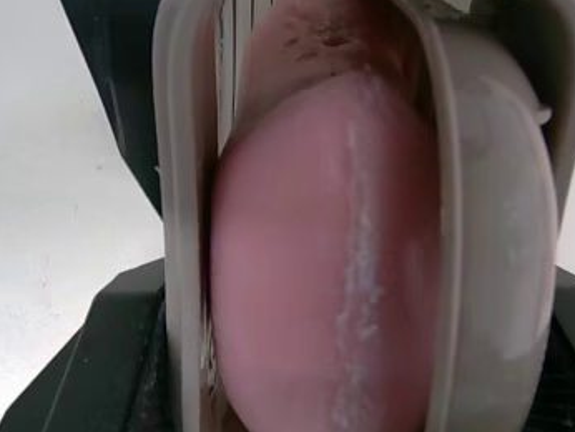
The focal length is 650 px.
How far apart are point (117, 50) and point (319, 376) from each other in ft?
0.133

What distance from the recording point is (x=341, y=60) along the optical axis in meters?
0.066

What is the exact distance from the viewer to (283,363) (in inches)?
2.38

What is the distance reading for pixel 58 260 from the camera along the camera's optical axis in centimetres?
14.0

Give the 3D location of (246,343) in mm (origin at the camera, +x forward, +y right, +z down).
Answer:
(62, -4, 12)

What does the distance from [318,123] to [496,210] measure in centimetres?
1.7

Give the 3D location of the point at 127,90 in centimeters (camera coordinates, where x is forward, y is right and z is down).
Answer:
(7.0, -1.7, -1.4)

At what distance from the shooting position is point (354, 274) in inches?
2.22

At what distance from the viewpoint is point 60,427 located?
5.9 cm

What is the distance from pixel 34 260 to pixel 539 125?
0.367ft

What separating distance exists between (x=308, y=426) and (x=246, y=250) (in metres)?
0.018

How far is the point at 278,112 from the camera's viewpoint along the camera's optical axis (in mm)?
64

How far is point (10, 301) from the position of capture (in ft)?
0.462

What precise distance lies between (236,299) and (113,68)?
29 millimetres

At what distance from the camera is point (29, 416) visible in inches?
2.38

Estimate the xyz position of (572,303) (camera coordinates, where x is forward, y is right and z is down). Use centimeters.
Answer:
(7.1, 3.1, 1.0)

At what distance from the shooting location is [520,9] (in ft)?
0.243
